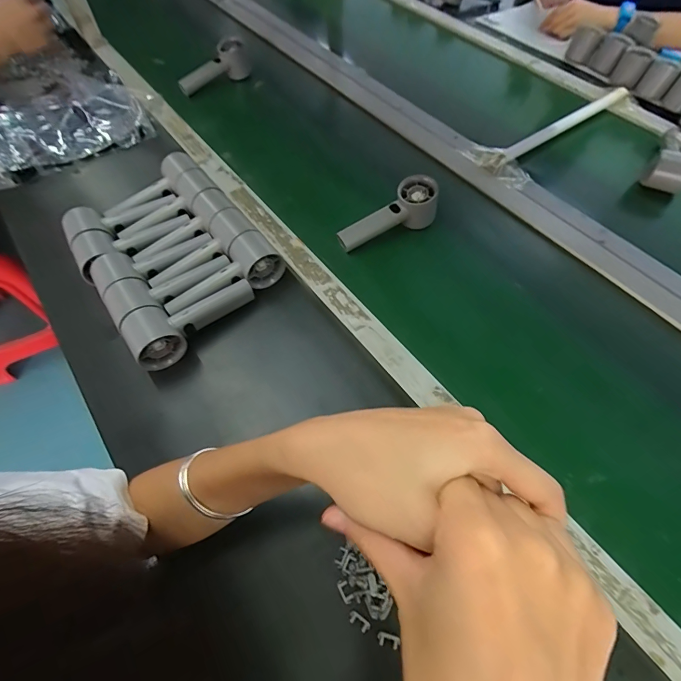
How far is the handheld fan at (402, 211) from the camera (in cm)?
57.5
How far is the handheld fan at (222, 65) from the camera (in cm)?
75.4
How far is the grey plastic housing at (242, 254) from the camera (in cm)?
50.0
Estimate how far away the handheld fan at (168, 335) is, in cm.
47.5
